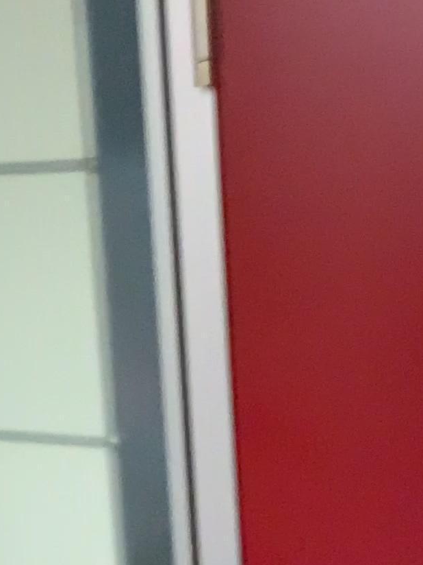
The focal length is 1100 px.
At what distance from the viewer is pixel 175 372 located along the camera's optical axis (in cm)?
121

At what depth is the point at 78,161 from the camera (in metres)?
1.33

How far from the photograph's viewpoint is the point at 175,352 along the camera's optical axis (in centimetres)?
120

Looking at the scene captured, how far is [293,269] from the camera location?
1147mm

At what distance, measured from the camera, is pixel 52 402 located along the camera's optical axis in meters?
1.41

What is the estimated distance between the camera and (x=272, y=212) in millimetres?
1145

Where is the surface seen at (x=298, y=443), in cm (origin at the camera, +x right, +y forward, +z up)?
(9, 118, -17)

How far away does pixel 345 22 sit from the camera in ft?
3.56

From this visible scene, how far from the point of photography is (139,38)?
3.96ft

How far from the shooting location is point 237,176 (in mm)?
1150

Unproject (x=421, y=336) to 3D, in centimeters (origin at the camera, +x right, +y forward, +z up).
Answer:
(21, 111, -5)
